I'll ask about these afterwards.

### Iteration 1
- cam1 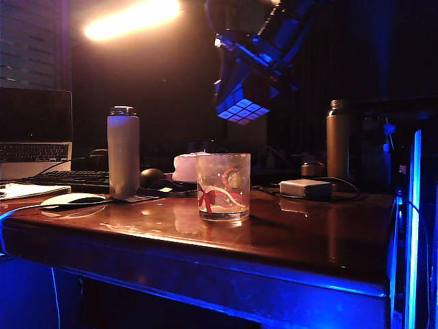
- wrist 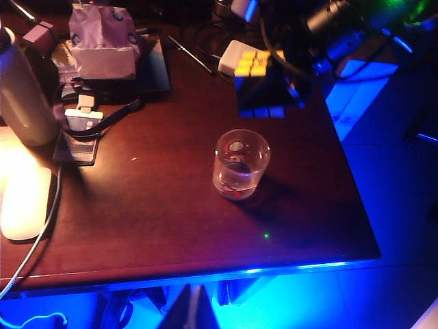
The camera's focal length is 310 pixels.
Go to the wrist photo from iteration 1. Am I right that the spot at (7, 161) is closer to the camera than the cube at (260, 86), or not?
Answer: No

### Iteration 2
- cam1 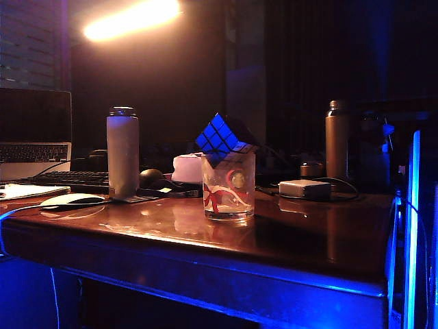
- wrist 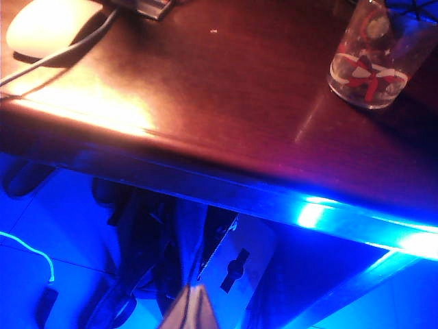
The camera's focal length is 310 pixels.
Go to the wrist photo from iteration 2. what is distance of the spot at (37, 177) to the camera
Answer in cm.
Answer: 107.5 centimetres
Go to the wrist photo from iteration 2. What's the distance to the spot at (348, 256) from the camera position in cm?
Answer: 45.9 centimetres
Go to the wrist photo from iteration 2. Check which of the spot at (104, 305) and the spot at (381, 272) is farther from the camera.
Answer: The spot at (104, 305)
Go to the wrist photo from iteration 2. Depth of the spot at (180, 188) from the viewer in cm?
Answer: 26.9 centimetres
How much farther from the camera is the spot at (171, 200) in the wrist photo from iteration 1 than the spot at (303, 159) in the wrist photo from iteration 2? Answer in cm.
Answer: 23.1 centimetres
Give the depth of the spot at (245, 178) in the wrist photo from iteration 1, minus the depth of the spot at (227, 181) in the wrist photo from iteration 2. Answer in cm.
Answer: 18.9 centimetres
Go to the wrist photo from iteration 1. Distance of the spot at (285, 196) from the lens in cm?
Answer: 51.5 centimetres
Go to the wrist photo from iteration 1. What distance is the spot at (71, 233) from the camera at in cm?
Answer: 44.5 centimetres
